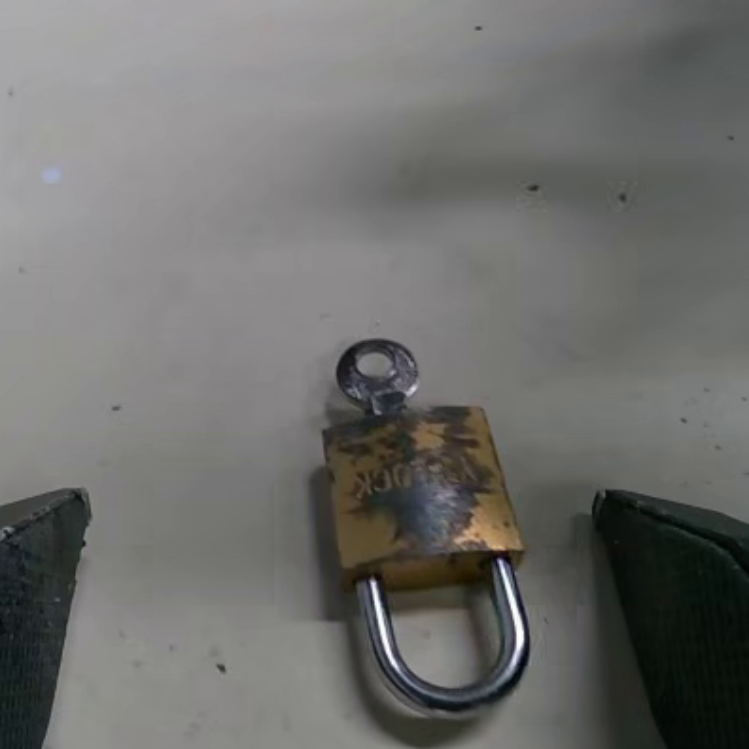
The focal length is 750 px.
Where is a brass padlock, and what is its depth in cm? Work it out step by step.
Position in the image: (422, 511)
Endpoints: (339, 548), (509, 502)
Apparent size = √((509 − 339)² + (548 − 502)²) = 176 px
Actual size ≈ 2.2 cm
Depth = focal length × actual size / apparent size = 750 × 2.2 / 176 = 9.4 cm
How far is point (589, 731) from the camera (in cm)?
8.5
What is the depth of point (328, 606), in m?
0.096
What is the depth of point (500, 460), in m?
0.105
